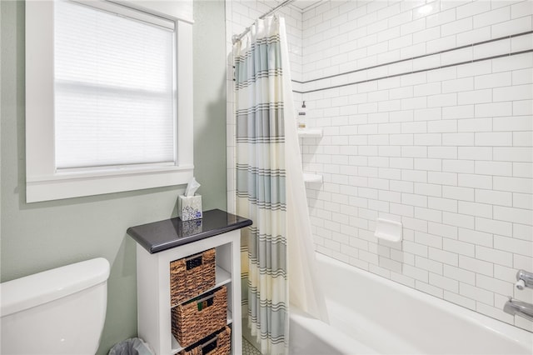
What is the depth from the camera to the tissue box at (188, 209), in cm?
158.0
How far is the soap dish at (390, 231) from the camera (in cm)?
189.8
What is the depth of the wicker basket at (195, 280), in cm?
137.3
